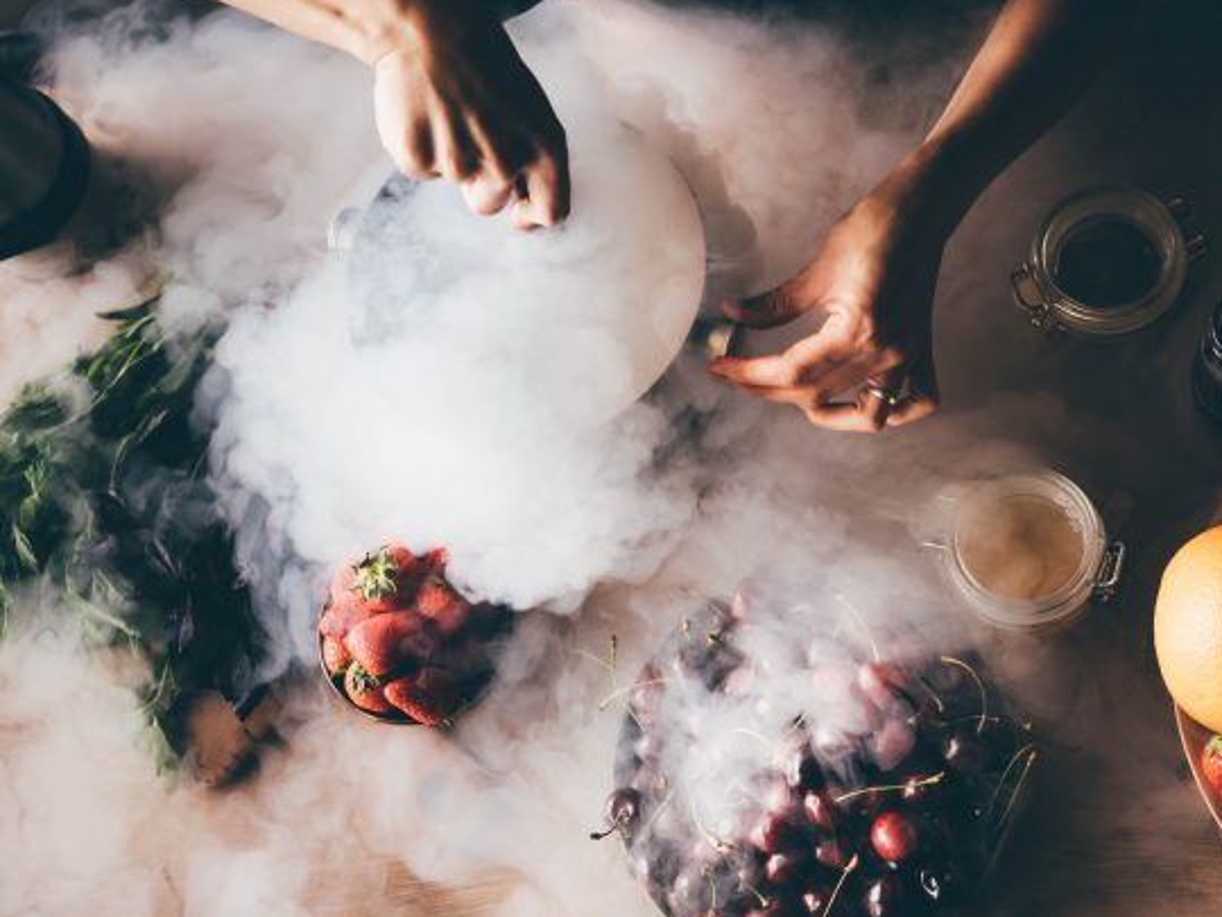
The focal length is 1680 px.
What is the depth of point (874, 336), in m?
0.830
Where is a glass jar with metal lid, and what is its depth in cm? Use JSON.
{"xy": [1107, 263], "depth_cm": 90.8}
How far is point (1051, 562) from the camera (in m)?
0.894
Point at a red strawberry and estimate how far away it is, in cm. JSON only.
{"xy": [426, 696], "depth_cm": 90.8}
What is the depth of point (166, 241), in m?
1.029
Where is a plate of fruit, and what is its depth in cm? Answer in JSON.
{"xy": [813, 789], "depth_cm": 86.2}
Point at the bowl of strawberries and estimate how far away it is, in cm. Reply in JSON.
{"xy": [406, 639], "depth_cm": 90.3}
